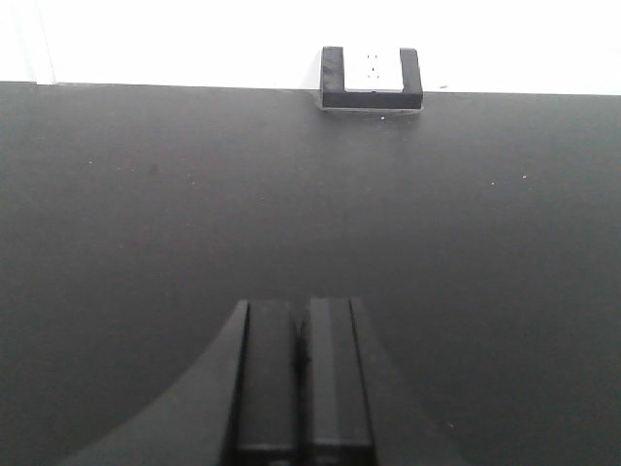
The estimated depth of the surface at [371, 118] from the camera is 68 centimetres.
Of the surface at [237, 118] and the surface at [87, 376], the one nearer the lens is the surface at [87, 376].
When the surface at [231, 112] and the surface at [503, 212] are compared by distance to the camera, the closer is the surface at [503, 212].
